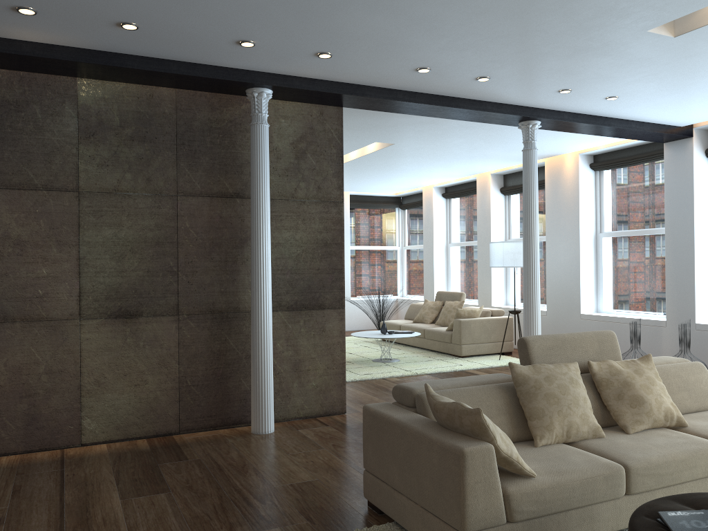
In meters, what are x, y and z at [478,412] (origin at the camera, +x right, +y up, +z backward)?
(0.56, -0.66, -2.75)

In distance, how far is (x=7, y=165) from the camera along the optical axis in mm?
4615

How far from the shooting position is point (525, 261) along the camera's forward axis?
254 inches

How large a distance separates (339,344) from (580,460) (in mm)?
2945

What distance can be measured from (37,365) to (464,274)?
8.70m

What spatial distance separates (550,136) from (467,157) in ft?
5.42

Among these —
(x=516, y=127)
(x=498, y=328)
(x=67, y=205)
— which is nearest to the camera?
(x=67, y=205)

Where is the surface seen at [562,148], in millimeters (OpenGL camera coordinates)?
(2893, 1617, -8510)

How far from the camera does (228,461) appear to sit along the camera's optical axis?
4.41 m

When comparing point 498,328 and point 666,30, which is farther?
point 498,328

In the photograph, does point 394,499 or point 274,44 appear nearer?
point 394,499

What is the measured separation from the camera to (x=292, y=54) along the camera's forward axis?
182 inches

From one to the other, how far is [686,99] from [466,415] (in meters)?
4.84

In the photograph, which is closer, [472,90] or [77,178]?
[77,178]

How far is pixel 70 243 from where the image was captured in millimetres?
4792

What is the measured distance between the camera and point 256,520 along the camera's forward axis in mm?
3374

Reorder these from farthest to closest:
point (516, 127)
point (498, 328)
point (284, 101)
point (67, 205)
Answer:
point (498, 328), point (516, 127), point (284, 101), point (67, 205)

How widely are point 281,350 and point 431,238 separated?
7431mm

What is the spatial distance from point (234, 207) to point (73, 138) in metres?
1.37

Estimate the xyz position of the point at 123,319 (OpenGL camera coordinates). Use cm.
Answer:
(-186, -44, -496)

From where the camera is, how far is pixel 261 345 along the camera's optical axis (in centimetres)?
513

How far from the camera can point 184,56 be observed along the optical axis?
4636 mm

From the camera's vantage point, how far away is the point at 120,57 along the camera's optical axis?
4556 millimetres
